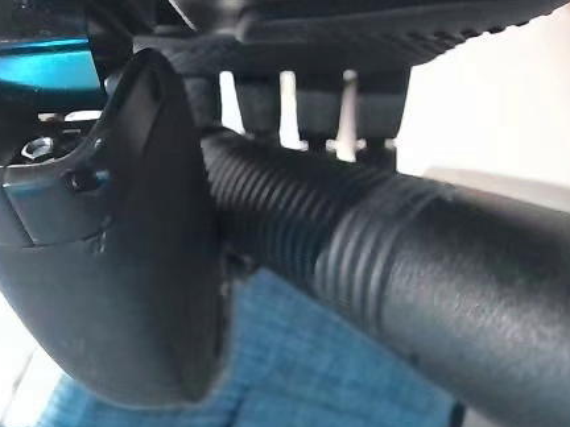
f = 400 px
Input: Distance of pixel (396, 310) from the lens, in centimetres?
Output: I'd say 7.0 cm.
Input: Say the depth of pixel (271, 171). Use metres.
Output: Around 0.093 m.
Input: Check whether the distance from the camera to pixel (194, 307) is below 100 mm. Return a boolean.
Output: True
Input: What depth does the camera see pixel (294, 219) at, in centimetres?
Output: Around 8.5 cm.
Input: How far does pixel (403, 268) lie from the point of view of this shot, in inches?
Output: About 2.7 in.
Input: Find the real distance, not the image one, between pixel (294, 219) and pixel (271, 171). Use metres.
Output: That's roughly 0.015 m.
